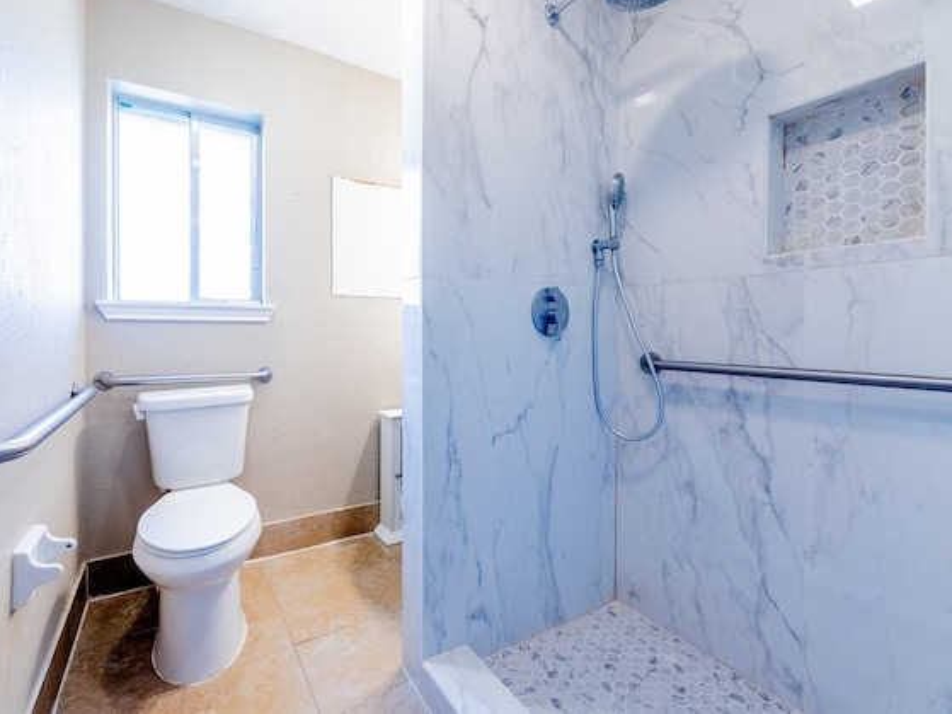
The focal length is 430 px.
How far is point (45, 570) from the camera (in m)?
0.936
